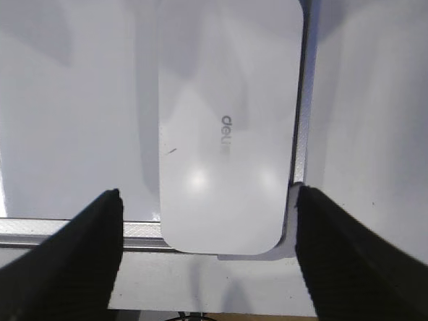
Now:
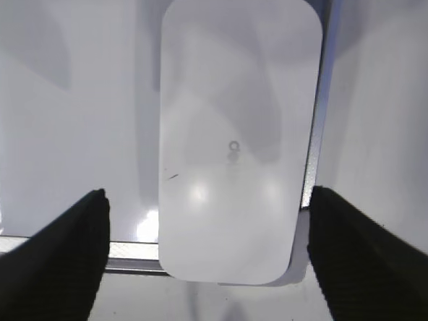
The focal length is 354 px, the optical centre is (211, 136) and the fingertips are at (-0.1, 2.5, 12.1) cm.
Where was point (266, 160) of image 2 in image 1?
[256, 138]
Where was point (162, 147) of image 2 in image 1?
[160, 123]
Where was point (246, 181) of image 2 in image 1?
[239, 155]
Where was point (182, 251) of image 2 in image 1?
[183, 223]
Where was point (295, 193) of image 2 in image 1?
[284, 166]
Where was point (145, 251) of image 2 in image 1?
[150, 229]
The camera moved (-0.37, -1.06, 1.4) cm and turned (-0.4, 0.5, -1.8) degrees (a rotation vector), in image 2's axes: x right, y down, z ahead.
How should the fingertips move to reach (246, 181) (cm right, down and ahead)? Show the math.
In image 1: (239, 155)
Lens distortion: small
Without the rotation = (239, 155) rotated by (0.4, -0.5, 1.8) degrees = (235, 153)
Parallax in y = 153 - 181 = -28 px
Pixels from centre = 153 - 136 = 17 px
Depth = (focal length * move down - pixels from centre * move ahead) / parallax = (354 * (-1.06) - 17 * 1.4) / (-28) = (-375.24 - 23.8) / (-28) = -399.04 / (-28) = 14.3 cm
Right of the camera = (x - centre x) * depth / focal length = (246 - 211) * 14.3 / 354 = 1.4 cm
Down from the camera = (y - centre y) * depth / focal length = (181 - 136) * 14.3 / 354 = 1.8 cm
Offset = (right, down, depth) - fingertips = (1.4, 1.8, 14.3) - (-0.1, 2.5, 12.1) = (1.5, -0.7, 2.2) cm
Between the fingers? no
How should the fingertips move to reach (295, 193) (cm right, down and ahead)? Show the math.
In image 1: (284, 166)
Lens distortion: small
Without the rotation = (284, 166) rotated by (0.4, -0.5, 1.8) degrees = (280, 166)
Parallax in y = 166 - 193 = -27 px
Pixels from centre = 166 - 136 = 30 px
Depth = (focal length * move down - pixels from centre * move ahead) / parallax = (354 * (-1.06) - 30 * 1.4) / (-27) = (-375.24 - 42) / (-27) = -417.24 / (-27) = 15.5 cm
Right of the camera = (x - centre x) * depth / focal length = (295 - 211) * 15.5 / 354 = 3.7 cm
Down from the camera = (y - centre y) * depth / focal length = (193 - 136) * 15.5 / 354 = 2.5 cm
Offset = (right, down, depth) - fingertips = (3.7, 2.5, 15.5) - (-0.1, 2.5, 12.1) = (3.8, 0.0, 3.4) cm
Between the fingers? no
